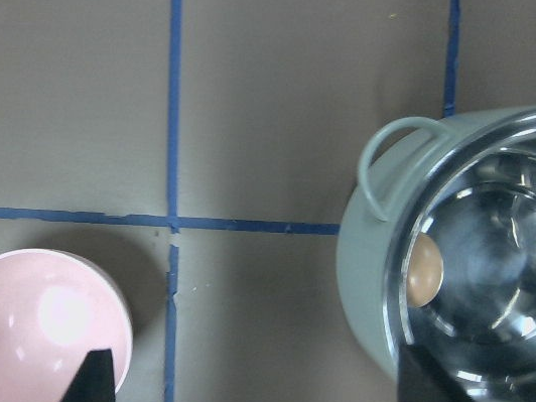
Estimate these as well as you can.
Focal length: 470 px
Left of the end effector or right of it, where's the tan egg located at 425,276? right
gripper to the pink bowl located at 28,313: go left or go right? left
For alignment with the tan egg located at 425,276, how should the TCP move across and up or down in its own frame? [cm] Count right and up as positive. [16.0, -3.6]
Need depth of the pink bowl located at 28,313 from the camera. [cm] 45.5
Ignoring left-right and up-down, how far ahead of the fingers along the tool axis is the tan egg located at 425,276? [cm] 22.0
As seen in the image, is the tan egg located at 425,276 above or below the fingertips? above
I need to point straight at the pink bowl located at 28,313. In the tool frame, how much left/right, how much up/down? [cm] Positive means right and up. [-19.6, -9.3]
